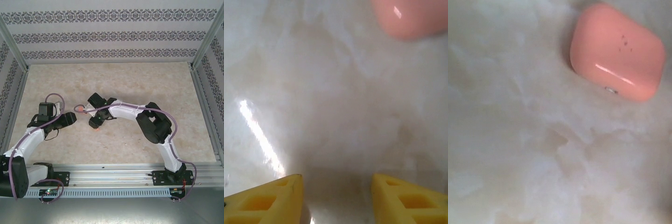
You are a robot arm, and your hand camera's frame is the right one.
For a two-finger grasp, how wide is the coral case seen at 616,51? 58 mm
